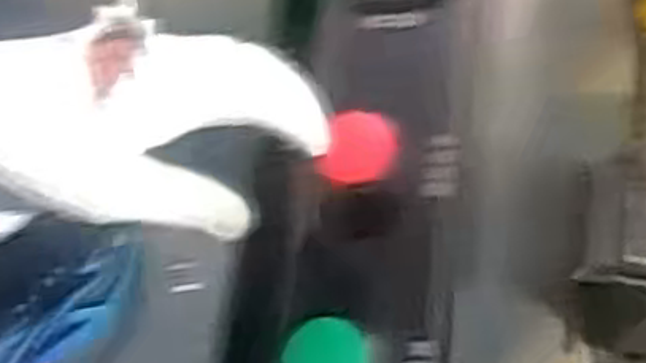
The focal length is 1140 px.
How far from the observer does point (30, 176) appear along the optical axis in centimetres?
47.1

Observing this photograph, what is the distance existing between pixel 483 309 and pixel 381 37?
16.4cm

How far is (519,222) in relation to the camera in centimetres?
56.7

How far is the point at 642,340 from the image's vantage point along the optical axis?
1.717 feet

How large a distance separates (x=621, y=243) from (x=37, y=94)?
242 mm

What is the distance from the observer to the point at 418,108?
0.598 metres

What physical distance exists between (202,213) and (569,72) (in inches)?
10.80

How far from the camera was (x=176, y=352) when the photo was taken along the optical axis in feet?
2.634

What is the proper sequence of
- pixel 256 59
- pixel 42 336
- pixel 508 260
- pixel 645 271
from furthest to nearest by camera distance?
pixel 42 336 > pixel 508 260 > pixel 256 59 > pixel 645 271

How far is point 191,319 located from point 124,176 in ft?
1.136

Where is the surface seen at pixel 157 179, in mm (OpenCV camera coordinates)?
(-71, -1, 491)

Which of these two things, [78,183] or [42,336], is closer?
[78,183]

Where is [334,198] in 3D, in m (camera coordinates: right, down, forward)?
(0.006, 0.009, 0.595)

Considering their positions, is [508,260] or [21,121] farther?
[508,260]

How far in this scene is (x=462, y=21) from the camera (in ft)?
2.004

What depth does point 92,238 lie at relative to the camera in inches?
30.58

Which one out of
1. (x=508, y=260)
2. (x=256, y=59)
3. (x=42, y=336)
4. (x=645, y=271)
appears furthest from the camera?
(x=42, y=336)

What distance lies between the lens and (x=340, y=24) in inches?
25.19

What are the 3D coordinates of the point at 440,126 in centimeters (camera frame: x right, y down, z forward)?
(6.0, -2.9, 59.0)

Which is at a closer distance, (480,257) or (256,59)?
(256,59)

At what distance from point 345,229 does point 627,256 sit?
17.2 cm

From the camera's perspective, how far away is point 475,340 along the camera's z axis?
0.549 meters

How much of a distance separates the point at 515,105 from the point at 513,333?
0.118m
